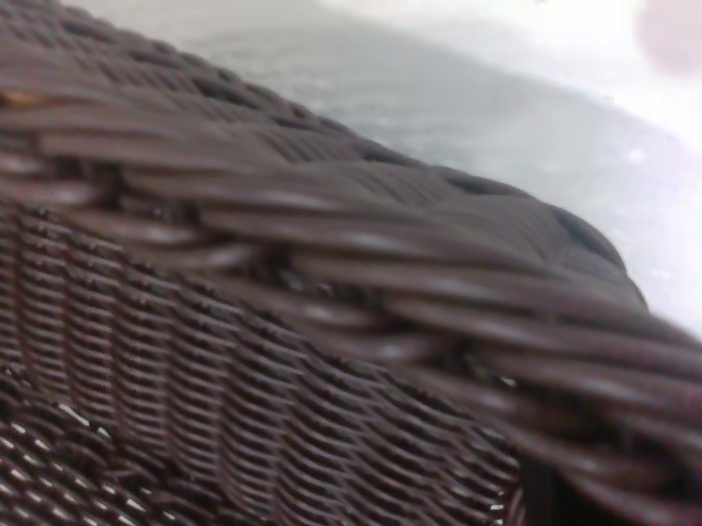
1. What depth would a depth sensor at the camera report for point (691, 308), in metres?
0.172
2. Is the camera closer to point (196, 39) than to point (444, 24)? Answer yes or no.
no
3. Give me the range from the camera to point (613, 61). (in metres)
0.164
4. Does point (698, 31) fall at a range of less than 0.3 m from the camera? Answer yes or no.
yes
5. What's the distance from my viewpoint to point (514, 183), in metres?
0.180
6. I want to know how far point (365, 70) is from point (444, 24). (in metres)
0.025
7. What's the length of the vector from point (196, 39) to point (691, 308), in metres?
0.158
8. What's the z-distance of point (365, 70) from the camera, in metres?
0.188
